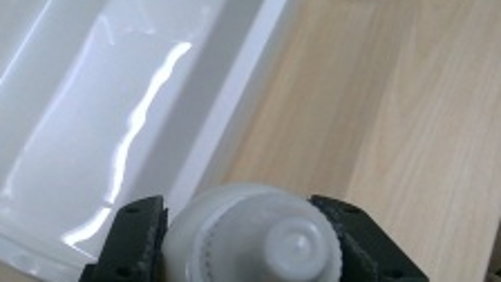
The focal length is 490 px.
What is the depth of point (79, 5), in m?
0.322
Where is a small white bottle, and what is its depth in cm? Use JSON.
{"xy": [251, 245], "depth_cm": 7.4}
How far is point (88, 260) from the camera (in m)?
0.275
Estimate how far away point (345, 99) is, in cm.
29.5
